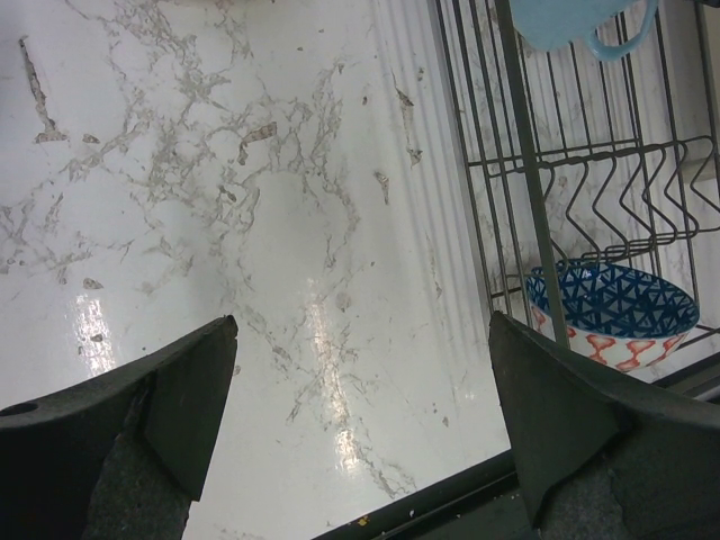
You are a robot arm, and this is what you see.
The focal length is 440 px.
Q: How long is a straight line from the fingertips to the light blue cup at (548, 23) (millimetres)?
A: Measured from the fingertips, the light blue cup at (548, 23) is 344 millimetres away.
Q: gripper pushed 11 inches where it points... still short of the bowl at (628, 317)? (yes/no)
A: No
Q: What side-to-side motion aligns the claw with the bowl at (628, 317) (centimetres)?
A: To line the gripper up with the bowl at (628, 317), it needs to move 21.9 centimetres right.
